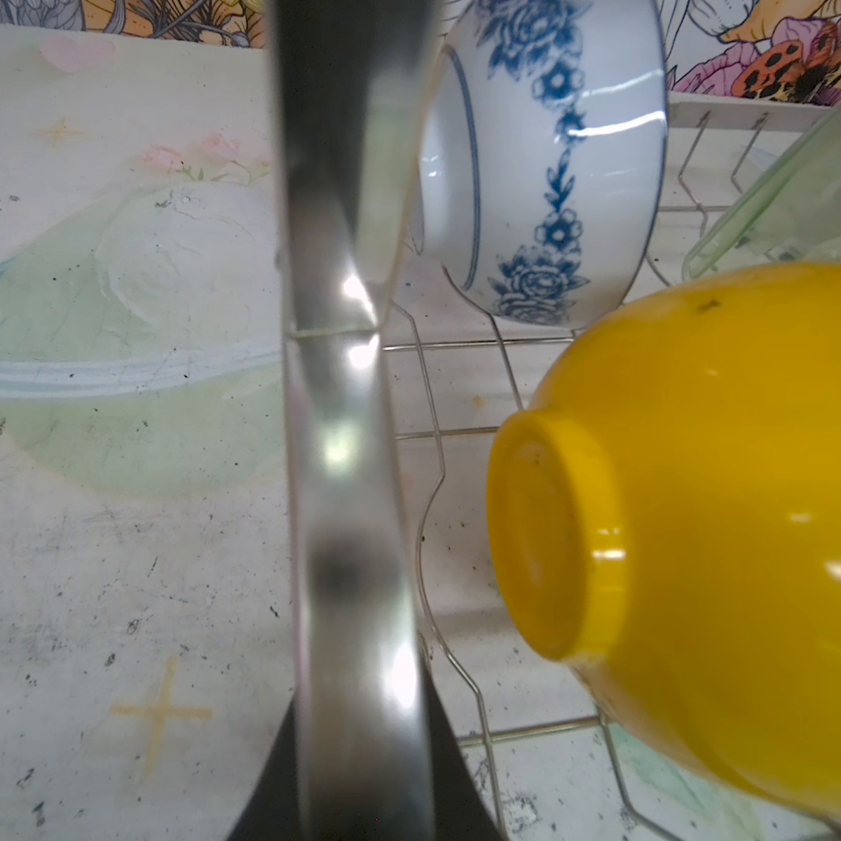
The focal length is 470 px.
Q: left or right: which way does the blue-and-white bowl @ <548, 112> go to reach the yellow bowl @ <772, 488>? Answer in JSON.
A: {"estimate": "right"}
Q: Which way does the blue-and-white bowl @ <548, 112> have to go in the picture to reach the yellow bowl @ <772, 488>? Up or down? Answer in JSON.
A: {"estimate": "down"}
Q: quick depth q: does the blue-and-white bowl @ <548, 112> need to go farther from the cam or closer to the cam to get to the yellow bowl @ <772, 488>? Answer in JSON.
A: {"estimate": "closer"}
